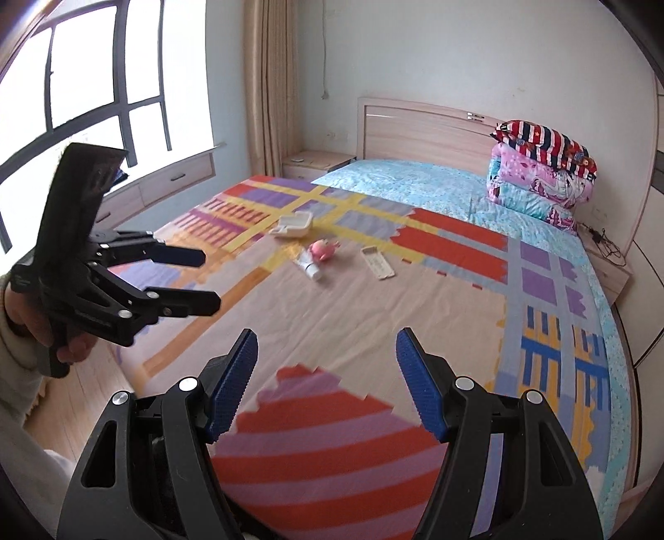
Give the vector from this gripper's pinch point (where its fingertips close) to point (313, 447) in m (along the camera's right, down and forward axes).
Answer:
(-0.014, 0.097, 0.032)

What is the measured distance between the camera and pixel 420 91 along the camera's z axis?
1386 mm

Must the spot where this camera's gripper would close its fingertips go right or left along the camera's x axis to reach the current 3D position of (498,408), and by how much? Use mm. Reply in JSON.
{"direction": "right", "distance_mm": 54}

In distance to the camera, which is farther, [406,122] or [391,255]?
[406,122]

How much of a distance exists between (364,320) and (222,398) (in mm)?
200

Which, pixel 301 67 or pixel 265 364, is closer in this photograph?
pixel 265 364

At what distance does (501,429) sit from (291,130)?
2270 millimetres

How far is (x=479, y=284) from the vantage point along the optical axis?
0.29 m

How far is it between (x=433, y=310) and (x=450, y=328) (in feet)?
0.10

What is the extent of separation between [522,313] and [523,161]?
4.023 feet

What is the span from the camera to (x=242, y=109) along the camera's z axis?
149.2cm

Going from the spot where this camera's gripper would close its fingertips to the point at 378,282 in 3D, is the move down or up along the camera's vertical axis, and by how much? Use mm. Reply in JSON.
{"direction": "up", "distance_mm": 25}

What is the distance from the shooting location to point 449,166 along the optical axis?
1.61 m

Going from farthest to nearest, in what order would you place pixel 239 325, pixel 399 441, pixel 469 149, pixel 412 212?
pixel 469 149, pixel 412 212, pixel 239 325, pixel 399 441

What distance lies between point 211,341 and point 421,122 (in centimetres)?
188.2

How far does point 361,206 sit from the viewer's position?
45.5 cm

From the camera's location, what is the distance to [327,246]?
32.5cm

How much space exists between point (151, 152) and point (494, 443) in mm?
2506

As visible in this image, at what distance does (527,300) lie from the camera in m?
0.26

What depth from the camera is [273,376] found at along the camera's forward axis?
0.21 m

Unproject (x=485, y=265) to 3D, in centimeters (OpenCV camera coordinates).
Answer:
(22.1, -1.0, 31.7)

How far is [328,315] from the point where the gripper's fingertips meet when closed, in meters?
0.14

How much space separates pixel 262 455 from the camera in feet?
0.51

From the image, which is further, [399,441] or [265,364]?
[265,364]

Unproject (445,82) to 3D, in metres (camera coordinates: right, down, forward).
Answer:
(0.780, -1.297, 1.251)

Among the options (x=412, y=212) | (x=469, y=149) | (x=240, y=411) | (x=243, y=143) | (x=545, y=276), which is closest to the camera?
(x=240, y=411)

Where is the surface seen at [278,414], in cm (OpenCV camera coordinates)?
(-4.3, 11.6, 18.4)
